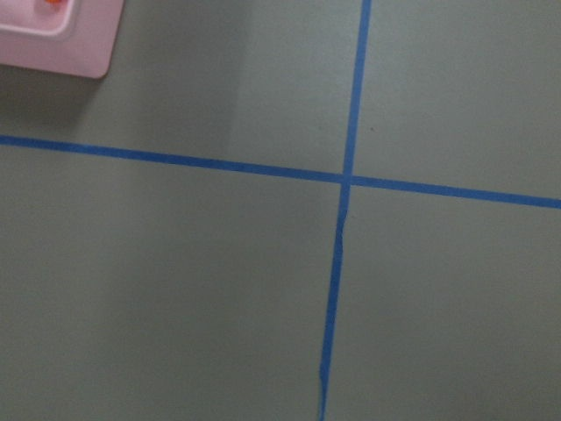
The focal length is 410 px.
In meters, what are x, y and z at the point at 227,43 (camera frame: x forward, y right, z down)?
(0.430, -0.057, -0.176)

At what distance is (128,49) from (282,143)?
0.625 ft

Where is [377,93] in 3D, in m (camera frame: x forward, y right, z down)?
(0.428, 0.101, -0.122)

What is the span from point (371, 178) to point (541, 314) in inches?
8.59

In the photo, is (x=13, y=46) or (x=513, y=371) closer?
(x=13, y=46)

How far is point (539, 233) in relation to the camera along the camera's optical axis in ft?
1.366

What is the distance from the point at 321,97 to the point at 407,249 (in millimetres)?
180

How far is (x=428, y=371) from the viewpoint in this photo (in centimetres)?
39.6

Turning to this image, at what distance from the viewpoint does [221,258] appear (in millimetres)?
403

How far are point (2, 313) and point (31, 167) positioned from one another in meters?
0.145

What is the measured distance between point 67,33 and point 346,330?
1.205 ft

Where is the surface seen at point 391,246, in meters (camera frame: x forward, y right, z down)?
(0.410, 0.111, 0.037)

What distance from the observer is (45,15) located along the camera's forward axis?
427 millimetres

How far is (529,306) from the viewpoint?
1.336ft

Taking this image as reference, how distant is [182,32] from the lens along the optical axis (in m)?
0.430

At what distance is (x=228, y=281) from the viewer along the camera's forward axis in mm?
400

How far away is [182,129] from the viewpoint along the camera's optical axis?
0.417m

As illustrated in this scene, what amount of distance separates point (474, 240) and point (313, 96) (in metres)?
0.222

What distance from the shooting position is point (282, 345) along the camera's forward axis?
39.5 cm
